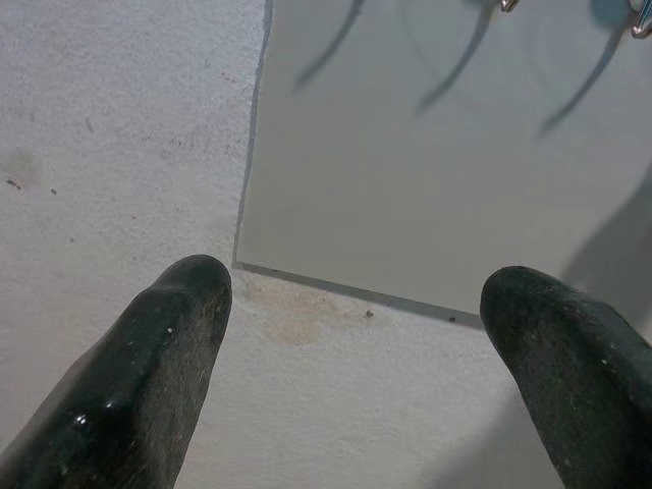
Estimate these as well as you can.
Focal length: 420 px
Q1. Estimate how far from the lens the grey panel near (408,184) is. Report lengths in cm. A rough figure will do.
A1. about 23 cm

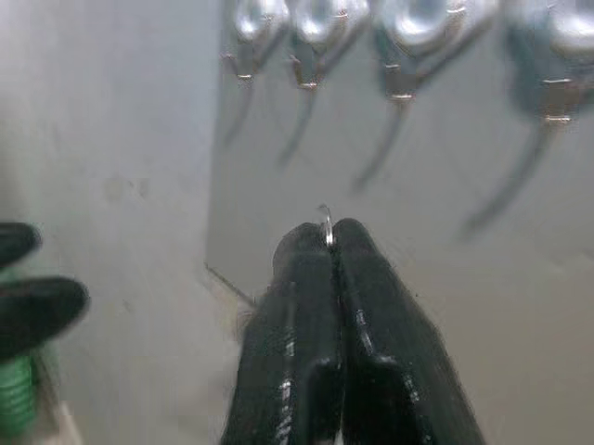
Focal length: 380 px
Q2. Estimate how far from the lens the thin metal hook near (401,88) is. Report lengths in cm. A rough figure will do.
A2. about 18 cm

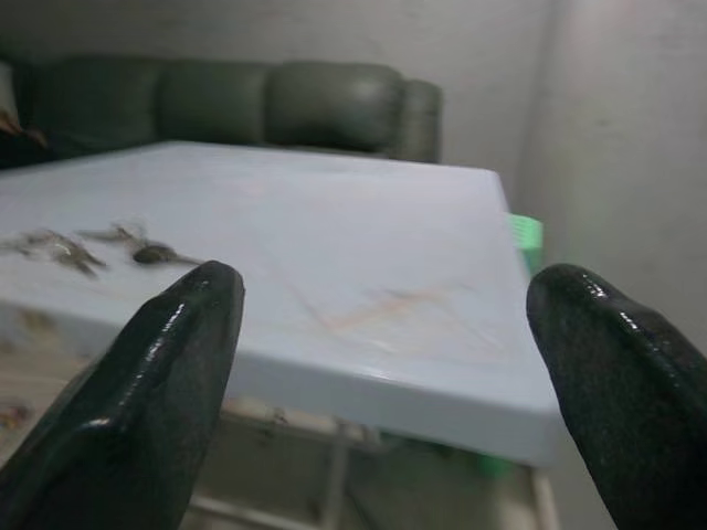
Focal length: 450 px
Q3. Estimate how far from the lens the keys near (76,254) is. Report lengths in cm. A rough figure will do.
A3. about 41 cm

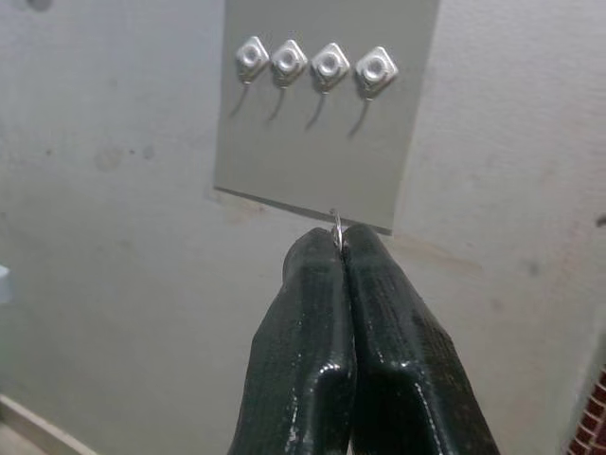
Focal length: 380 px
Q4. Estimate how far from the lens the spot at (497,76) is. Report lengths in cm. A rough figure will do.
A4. about 44 cm

